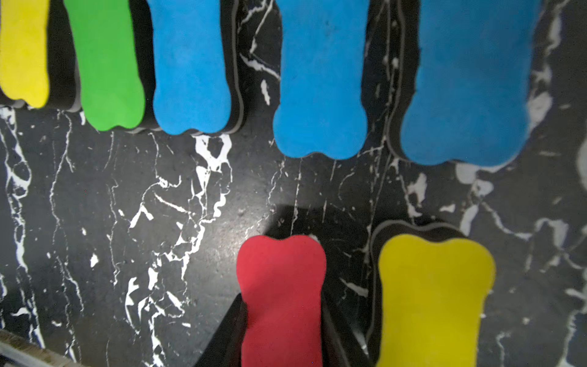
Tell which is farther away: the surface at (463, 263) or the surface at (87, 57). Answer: The surface at (87, 57)
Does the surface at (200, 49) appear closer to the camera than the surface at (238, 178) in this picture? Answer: Yes
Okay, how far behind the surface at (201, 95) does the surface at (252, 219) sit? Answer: About 0.022 m
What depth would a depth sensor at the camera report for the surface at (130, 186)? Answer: About 0.130 m
